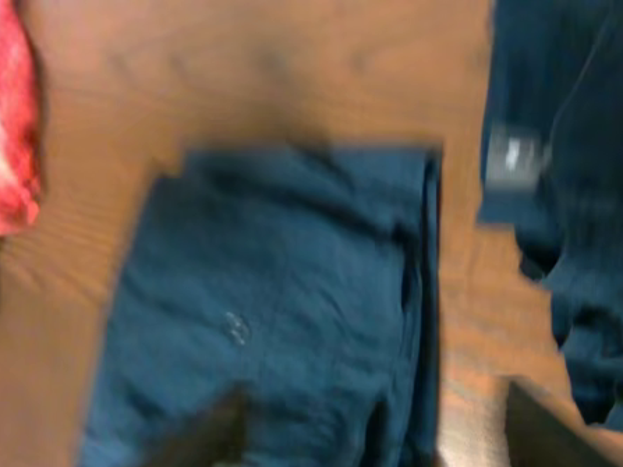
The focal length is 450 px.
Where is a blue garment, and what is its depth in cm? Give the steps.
Location: (278, 292)
Endpoints: (107, 322), (435, 324)
Size in pixels = √((435 - 107)² + (324 - 322)²) = 328 px
Physical size ≈ 25.2 cm
Distance = focal length × physical size / size in pixels = 450 × 25.2 / 328 = 34.6 cm
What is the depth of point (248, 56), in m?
0.42
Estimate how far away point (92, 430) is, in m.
0.34
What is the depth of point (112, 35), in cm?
50.1
